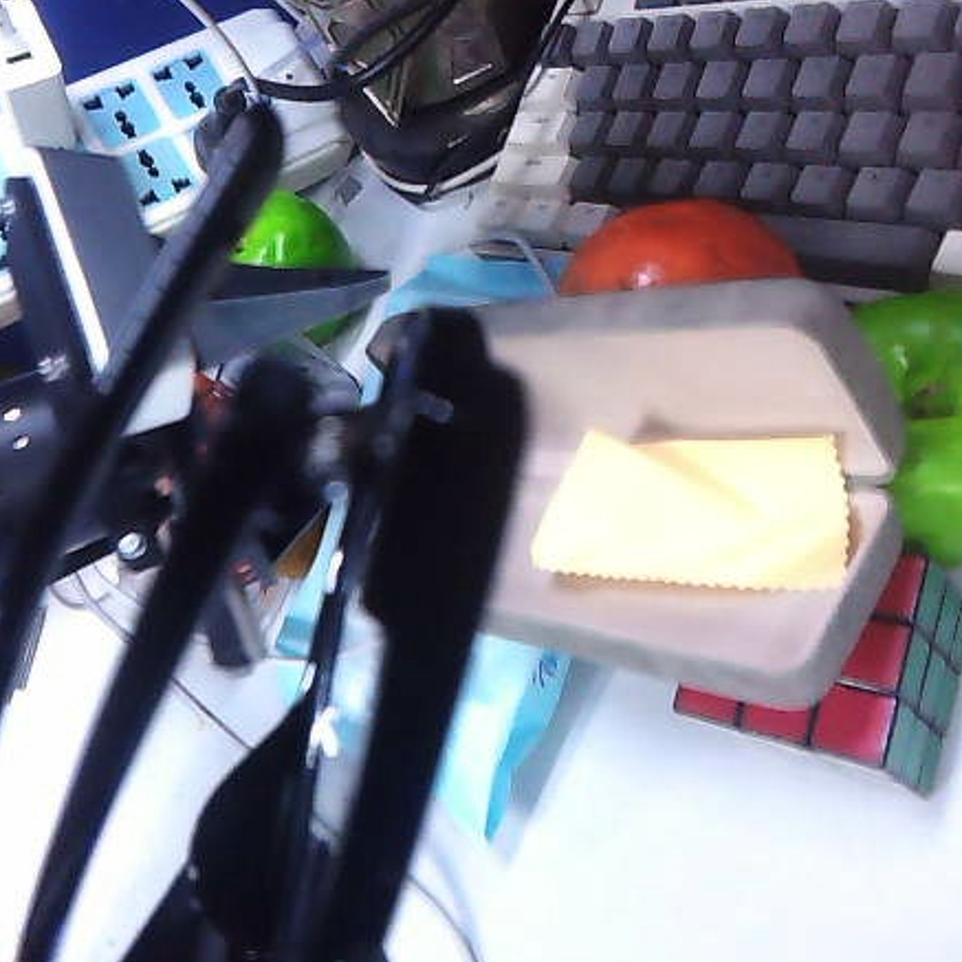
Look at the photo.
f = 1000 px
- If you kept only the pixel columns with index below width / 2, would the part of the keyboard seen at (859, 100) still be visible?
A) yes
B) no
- B
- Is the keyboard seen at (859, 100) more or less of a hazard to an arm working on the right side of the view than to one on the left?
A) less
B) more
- B
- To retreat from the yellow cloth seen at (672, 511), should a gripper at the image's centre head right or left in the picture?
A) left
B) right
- A
